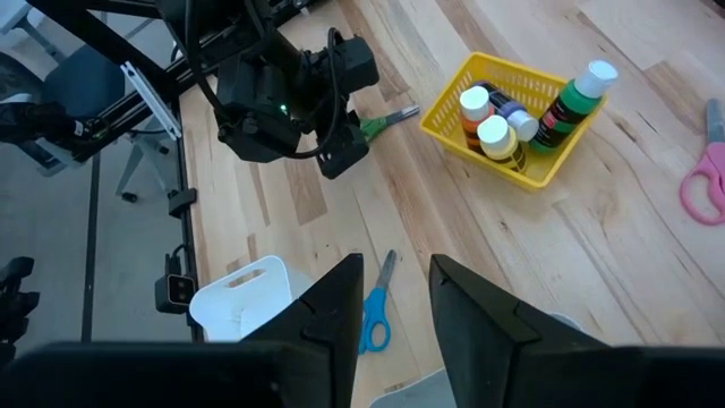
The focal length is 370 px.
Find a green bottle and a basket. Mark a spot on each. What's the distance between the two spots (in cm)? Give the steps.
Green bottle: pixel (578, 101), depth ≈ 33.4 cm
Basket: pixel (529, 85), depth ≈ 39.7 cm
Gap across the image ≈ 3.9 cm
Depth gap = 39.7 - 33.4 = 6.3 cm
Distance = √(gap across the image² + depth gap²) = √(3.9² + 6.3²) = 7.4 cm
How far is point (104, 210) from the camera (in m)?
2.13
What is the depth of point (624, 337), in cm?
32.5
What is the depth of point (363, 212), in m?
0.47
